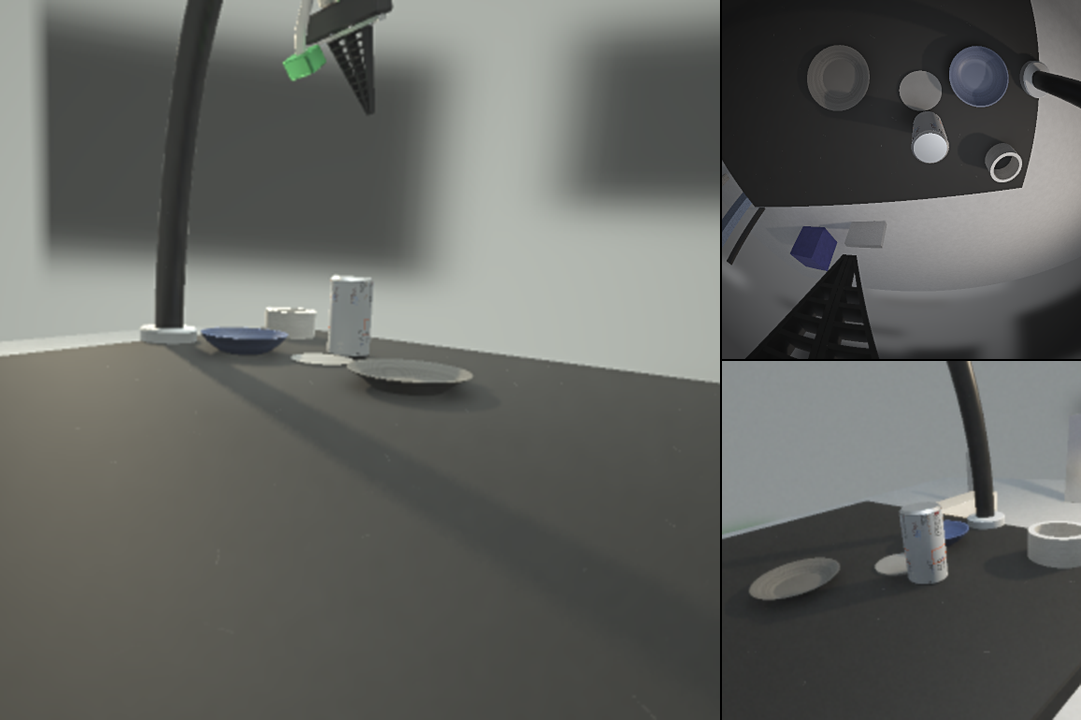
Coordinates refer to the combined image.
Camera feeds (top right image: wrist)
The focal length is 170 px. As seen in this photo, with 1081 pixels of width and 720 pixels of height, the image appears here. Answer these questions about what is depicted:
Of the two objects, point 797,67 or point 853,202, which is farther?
point 853,202

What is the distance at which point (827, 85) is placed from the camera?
0.329 metres

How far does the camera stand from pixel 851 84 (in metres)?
0.328

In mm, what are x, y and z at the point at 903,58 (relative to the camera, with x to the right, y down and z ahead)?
(4, -249, 289)

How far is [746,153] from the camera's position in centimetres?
47.9

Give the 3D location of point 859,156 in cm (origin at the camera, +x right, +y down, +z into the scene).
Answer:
(-11.7, -6.3, 45.5)

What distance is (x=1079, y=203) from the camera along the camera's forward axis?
1403 mm

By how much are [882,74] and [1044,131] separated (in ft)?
4.499

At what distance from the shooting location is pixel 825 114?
381mm

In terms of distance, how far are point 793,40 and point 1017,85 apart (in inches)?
21.21

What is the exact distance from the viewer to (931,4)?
20.5cm

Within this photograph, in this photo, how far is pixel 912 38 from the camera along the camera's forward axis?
0.847 feet

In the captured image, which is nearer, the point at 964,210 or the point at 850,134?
the point at 850,134

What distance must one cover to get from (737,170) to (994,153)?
3.426ft

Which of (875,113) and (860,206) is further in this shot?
(860,206)

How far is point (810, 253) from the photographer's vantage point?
1747 millimetres

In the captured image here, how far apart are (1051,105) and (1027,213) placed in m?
1.252
